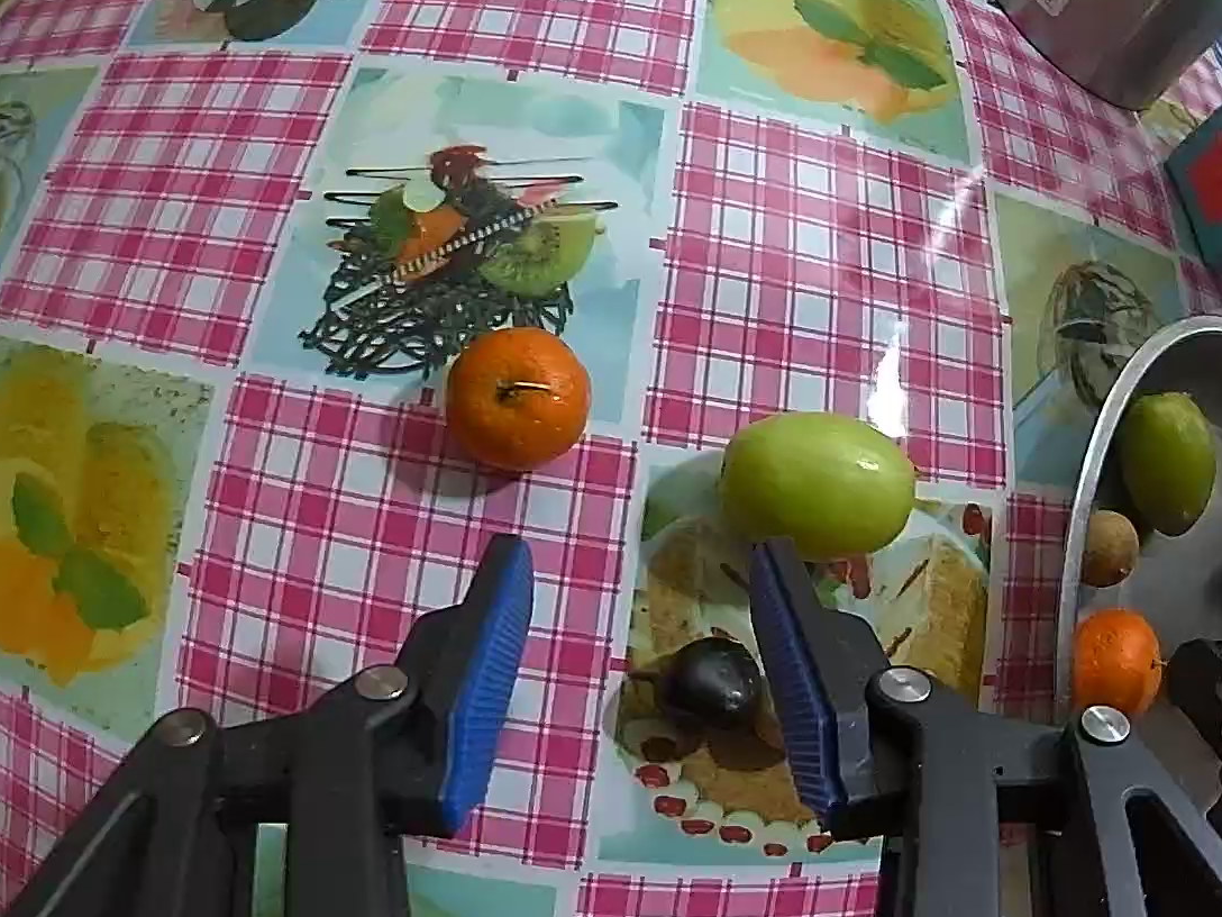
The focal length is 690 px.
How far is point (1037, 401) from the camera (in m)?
0.215
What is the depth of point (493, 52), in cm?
23.0
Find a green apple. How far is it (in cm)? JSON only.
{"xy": [824, 480], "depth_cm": 16.0}
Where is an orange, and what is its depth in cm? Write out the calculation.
Location: (519, 393)
Opposite edges: (446, 398), (589, 398)
Apparent span = 589 - 446 = 143 px
Real span ~ 3.6 cm
Depth = focal length * real span / apparent span = 690 * 3.6 / 143 = 17.4 cm
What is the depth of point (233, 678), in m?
0.156
